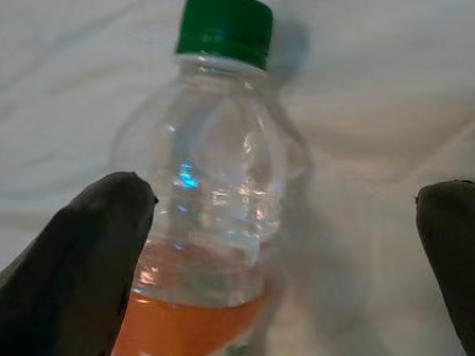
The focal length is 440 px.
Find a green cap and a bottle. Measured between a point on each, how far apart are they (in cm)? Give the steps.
Green cap: pixel (228, 25), depth ≈ 12.1 cm
Bottle: pixel (186, 325), depth ≈ 12.2 cm
Difference in the image plane ≈ 8.5 cm
Depth difference = 12.2 - 12.1 = 0.1 cm
Distance = √(difference in the image plane² + depth difference²) = √(8.5² + 0.1²) = 8.5 cm
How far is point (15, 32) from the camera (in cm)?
27.6
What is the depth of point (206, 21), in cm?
12.2
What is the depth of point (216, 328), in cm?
12.7
